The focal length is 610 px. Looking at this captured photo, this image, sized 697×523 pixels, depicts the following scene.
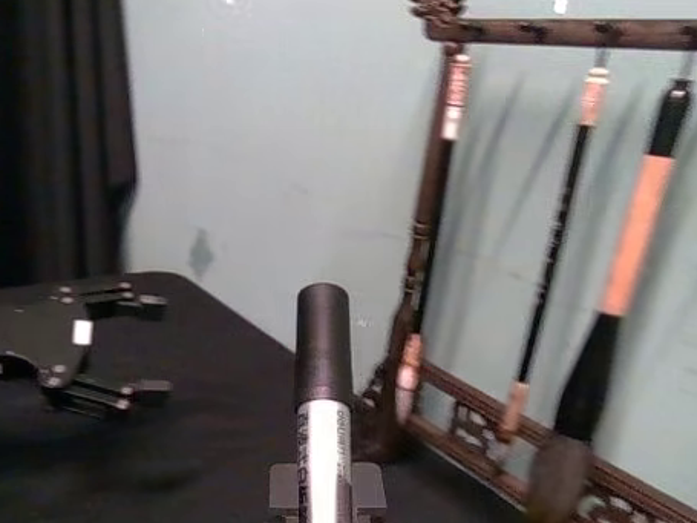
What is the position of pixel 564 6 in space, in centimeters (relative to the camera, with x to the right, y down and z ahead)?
(13.7, -16.3, 40.5)

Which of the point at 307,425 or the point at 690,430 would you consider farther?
the point at 690,430

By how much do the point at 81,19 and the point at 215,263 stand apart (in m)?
0.43

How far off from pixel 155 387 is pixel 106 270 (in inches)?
28.15

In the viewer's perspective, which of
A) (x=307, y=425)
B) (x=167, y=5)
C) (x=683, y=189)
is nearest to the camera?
(x=307, y=425)

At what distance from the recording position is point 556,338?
16.88 inches

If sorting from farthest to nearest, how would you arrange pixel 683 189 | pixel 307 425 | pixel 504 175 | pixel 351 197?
pixel 351 197 > pixel 504 175 > pixel 683 189 > pixel 307 425

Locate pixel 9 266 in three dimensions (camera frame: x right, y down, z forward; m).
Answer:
(-0.542, 0.007, 0.920)

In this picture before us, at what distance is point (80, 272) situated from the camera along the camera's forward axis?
976 mm

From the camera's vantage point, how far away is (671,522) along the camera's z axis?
0.32 m

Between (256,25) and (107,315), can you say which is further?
(256,25)

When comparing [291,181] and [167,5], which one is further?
[167,5]

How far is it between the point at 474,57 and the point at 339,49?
159 mm

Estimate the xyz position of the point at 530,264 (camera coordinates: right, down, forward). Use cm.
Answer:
(12.9, 0.3, 44.3)

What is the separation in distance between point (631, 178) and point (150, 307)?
322 mm

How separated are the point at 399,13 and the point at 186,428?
39.6cm

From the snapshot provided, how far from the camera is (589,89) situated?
325 mm

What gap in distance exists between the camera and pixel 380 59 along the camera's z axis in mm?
537

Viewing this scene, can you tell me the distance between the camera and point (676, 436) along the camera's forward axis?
1.233 ft

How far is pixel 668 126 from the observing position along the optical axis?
295 millimetres

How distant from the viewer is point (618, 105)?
15.13 inches

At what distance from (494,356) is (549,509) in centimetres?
14.4

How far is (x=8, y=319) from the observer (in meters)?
0.36
